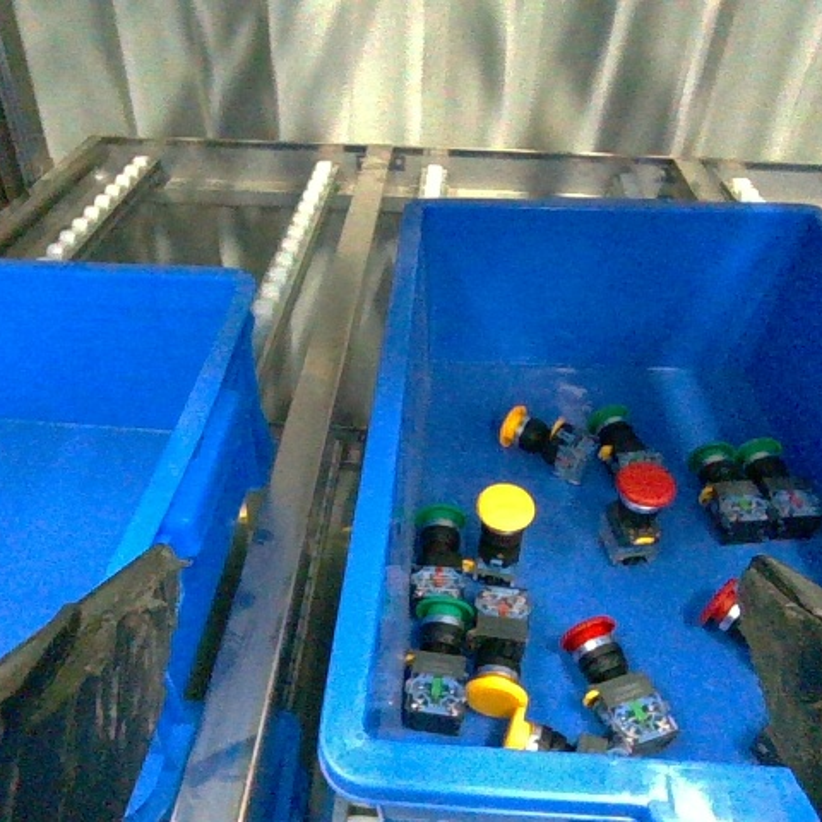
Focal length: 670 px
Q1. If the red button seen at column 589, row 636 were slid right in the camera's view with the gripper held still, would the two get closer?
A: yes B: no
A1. B

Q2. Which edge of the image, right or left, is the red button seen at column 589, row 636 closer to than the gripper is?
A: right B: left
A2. A

